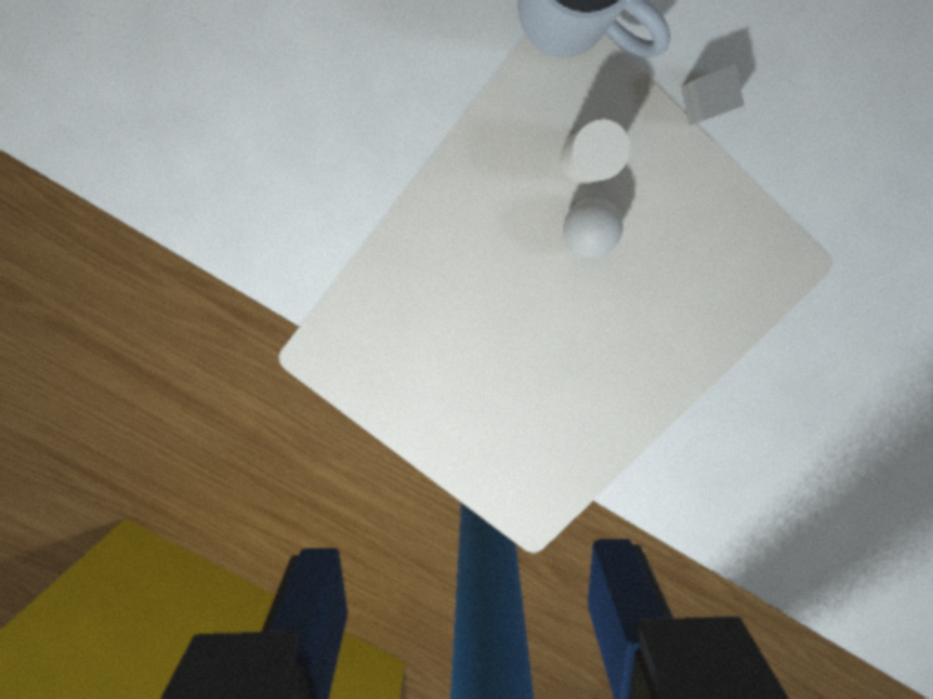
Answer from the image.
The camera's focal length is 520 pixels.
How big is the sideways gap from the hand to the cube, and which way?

It comes to 6.8 inches right.

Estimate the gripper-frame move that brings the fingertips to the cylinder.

It's 3.6 inches right, 3.9 inches up and 10.2 inches forward.

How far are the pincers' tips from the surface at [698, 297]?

The fingertips are 13.9 inches from the surface at [698, 297].

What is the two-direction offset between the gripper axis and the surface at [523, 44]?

Move the gripper 1.9 inches right and 6.6 inches up.

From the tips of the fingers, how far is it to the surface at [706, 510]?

It's 16.0 inches.

